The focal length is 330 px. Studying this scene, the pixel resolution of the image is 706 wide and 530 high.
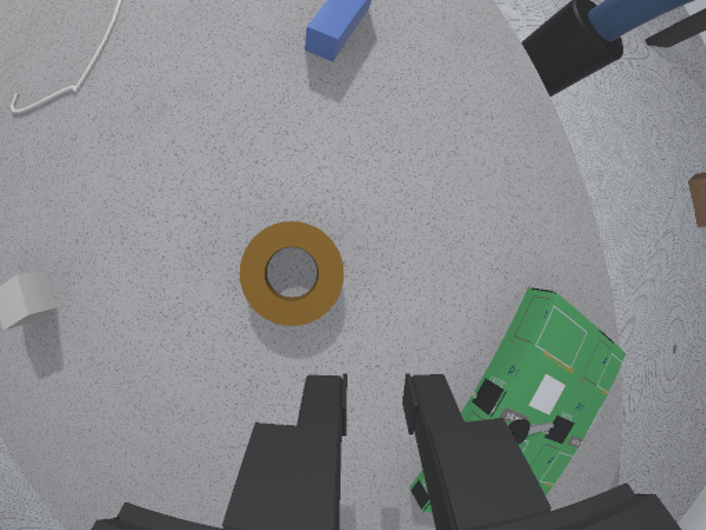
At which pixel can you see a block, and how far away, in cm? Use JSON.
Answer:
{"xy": [334, 26], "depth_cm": 17.9}

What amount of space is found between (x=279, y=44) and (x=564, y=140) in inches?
10.07

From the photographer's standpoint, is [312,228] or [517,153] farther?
[517,153]

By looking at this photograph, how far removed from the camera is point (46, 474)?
0.563ft

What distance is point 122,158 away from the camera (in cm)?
18.5

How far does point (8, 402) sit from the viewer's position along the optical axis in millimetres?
166

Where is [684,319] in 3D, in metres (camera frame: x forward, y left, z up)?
(1.210, -1.930, -0.317)

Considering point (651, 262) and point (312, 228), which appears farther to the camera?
point (651, 262)

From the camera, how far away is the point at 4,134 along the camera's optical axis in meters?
0.16

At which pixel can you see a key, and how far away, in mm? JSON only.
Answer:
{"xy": [526, 428], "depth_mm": 206}

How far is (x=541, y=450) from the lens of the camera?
0.21m

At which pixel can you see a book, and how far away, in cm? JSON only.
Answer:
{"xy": [543, 383], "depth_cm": 21.1}

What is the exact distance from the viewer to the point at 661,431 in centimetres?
123.4

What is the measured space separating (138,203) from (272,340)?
13.1 cm

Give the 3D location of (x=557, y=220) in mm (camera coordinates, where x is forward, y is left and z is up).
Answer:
(244, -175, 38)

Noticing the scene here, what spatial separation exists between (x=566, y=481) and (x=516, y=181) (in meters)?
0.33

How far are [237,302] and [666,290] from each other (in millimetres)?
1936

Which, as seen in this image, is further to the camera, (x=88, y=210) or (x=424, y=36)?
(x=424, y=36)

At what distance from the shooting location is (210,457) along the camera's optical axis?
0.20m

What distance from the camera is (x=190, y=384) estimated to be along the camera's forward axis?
199mm
